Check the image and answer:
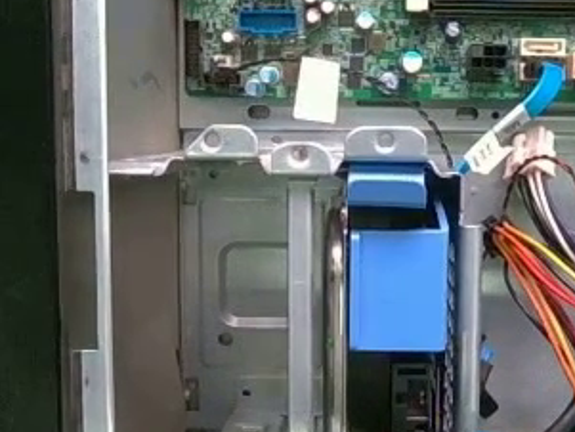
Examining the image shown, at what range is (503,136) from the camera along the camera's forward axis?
0.246 m

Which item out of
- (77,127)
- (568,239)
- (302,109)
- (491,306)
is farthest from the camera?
(491,306)

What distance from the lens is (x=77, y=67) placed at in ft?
0.504

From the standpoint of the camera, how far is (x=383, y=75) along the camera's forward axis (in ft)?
0.963

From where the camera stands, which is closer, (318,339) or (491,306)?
(318,339)

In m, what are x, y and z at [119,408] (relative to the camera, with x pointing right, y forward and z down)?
(-0.049, 0.232, 0.057)

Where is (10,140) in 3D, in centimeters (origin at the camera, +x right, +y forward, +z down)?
(-5.2, 15.0, -1.5)

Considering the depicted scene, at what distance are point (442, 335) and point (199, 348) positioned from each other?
183mm

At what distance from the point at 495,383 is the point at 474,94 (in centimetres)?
12.3

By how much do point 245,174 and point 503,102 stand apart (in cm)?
11.0

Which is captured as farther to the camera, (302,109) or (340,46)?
(340,46)

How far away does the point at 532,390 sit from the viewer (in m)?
0.317

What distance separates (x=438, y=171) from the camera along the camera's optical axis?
16.1 cm

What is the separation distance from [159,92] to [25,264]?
0.463 feet

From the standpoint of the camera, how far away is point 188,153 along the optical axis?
162 mm

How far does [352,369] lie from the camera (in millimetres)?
170

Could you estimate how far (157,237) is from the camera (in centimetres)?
29.0

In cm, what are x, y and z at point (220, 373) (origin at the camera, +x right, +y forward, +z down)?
(-2.8, 33.0, 6.7)

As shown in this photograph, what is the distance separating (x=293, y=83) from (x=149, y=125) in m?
0.059

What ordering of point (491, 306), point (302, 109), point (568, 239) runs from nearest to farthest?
point (302, 109)
point (568, 239)
point (491, 306)

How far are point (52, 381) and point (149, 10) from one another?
156 mm

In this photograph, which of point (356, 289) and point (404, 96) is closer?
point (356, 289)

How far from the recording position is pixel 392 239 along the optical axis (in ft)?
0.530
